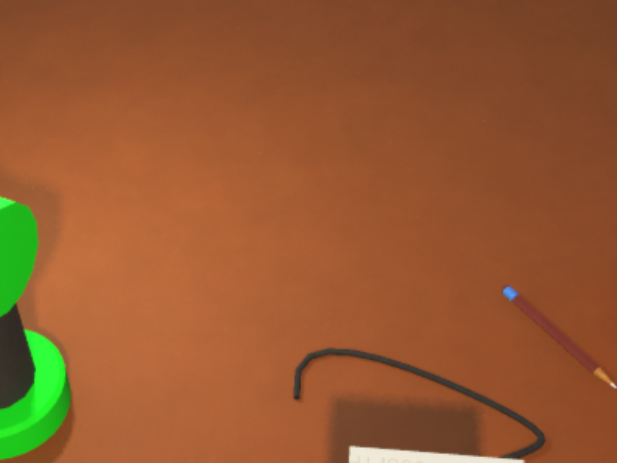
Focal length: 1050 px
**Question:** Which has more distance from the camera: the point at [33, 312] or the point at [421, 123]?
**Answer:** The point at [421, 123]

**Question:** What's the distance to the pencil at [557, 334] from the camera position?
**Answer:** 85.0 centimetres

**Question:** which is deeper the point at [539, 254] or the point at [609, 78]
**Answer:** The point at [609, 78]

